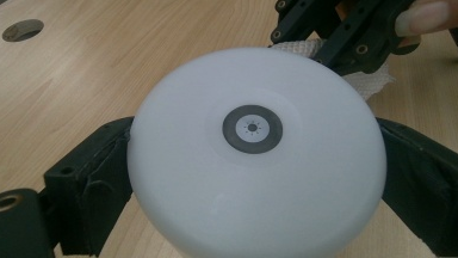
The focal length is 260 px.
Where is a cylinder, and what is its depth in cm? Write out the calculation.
Location: (255, 151)
Opposite edges: (128, 152), (384, 152)
Apparent size = 384 − 128 = 256 px
Real size ≈ 7.3 cm
Distance from the camera = focal length × real size / apparent size = 260 × 7.3 / 256 = 7.4 cm
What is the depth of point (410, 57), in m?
0.28
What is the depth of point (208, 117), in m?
0.08
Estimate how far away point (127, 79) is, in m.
0.27
